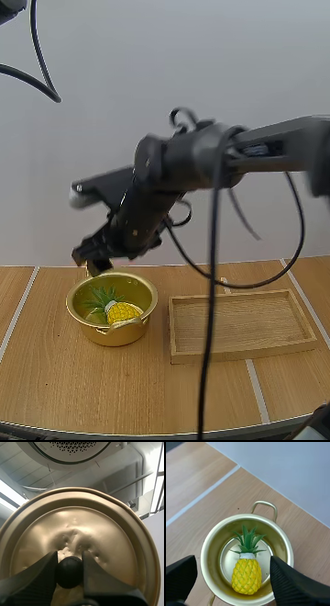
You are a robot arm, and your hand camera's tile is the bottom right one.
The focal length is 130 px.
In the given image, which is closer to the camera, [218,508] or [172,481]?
[218,508]

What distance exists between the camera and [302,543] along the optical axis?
1.061 ft

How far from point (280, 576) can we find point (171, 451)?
550mm

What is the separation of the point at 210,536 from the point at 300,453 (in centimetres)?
23.5

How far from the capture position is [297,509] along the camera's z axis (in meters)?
0.364

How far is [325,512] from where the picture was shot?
0.314 meters

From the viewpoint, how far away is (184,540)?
32.5cm

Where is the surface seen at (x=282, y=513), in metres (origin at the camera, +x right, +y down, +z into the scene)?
(0.093, -0.027, 0.358)

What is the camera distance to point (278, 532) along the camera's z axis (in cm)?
25.5

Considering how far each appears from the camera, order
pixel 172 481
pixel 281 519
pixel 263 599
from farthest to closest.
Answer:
1. pixel 172 481
2. pixel 281 519
3. pixel 263 599

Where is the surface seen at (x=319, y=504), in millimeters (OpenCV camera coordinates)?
(167, -45, 311)

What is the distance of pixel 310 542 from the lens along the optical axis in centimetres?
32.5

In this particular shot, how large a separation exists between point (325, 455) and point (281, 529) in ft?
0.486

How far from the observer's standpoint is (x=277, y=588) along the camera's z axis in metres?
0.091

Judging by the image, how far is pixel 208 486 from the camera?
1.297 ft

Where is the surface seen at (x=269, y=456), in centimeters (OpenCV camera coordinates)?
(5.1, -16.1, 31.6)

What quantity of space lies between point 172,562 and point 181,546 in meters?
0.040

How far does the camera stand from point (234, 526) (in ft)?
0.926

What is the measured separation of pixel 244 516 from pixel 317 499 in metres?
0.174

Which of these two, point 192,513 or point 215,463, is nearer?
point 192,513

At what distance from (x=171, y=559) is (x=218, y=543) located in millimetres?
127

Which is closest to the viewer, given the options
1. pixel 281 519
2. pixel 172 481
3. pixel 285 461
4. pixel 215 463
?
pixel 285 461

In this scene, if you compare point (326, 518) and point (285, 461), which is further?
point (326, 518)
